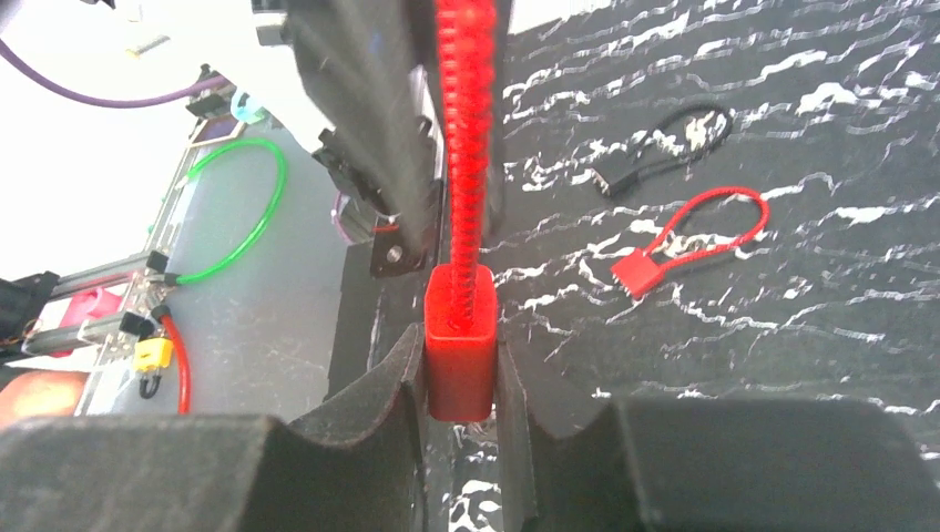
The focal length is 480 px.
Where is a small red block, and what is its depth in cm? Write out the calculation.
Pixel: (458, 349)
Edges: (426, 343), (496, 343)
Size in pixels = 496 - 426 = 70 px
True size: about 1.7 cm
Depth = focal length * true size / size in pixels = 480 * 1.7 / 70 = 11.7 cm
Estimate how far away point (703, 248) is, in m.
0.408
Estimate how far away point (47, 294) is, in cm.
84.3
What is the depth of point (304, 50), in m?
0.151
